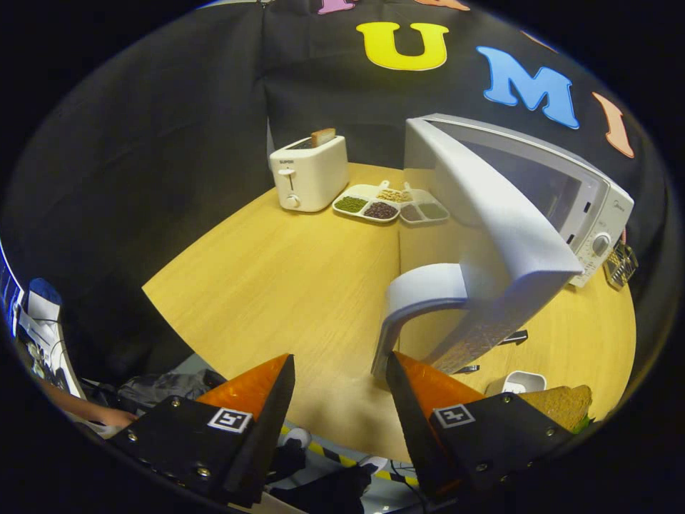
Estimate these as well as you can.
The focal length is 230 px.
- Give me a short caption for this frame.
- A gripper with orange-lined fingers reaches for the handle of a white microwave on a wooden table.
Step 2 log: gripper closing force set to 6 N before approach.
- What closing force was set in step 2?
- 6 N
- the depth at the white tray near (390, 208)? Use cm.
- 50.2 centimeters
- Which sits in front relative to the camera, the spot at (211, 190) or the white toaster near (309, 173)?
- the white toaster near (309, 173)
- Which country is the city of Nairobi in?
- Kenya
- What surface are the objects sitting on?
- A light wooden tabletop
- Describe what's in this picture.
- A fisheye wrist view shows two black and orange gripper fingers around a white appliance's handle, with a toaster holding bread and a divided tray of beans behind, against black cloth with colourful letters.
- How much farther than the spot at (329, 297) is the spot at (205, 197) from the camera? Use cm.
- 40.2 centimeters
